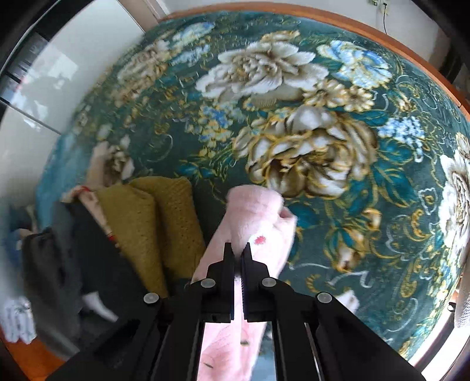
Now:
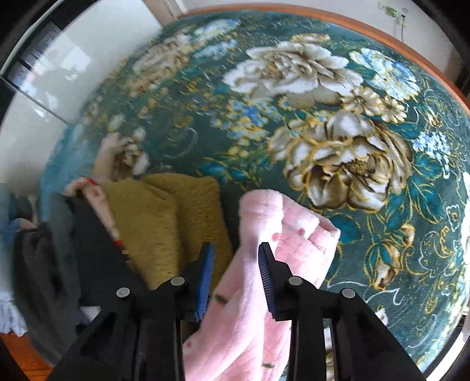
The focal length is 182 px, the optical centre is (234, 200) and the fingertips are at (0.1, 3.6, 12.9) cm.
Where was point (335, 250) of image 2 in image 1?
[294, 234]
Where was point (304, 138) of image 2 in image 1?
[264, 135]
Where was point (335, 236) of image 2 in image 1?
[291, 222]
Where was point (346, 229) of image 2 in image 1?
[304, 215]
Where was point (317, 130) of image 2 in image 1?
[277, 126]
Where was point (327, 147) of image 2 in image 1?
[285, 142]
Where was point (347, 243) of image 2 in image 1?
[306, 228]
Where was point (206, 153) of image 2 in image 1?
[181, 156]
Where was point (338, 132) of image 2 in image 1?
[297, 127]
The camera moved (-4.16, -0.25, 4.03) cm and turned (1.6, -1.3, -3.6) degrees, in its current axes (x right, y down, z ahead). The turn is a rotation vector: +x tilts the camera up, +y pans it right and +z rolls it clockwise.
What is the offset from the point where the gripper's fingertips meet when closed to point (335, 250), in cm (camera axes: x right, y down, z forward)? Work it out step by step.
Match in image 1: (294, 234)
Lens distortion: too large to triangulate
Estimated depth ≈ 20.1 cm
Right of the camera ≈ 13.0 cm
Down from the camera ≈ 6.4 cm
Offset = (right, down, depth) − fingertips = (13.0, 6.4, 20.1) − (0.1, 3.6, 12.9) = (12.9, 2.8, 7.2) cm
Between the fingers? no
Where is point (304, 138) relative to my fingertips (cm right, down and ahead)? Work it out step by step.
Match in image 1: (264, 135)
Lens distortion: too large to triangulate
Estimated depth ≈ 24.9 cm
Right of the camera ≈ 10.6 cm
Down from the camera ≈ -9.3 cm
Offset = (right, down, depth) − fingertips = (10.6, -9.3, 24.9) − (0.1, 3.6, 12.9) = (10.5, -12.9, 12.0) cm
Between the fingers? no
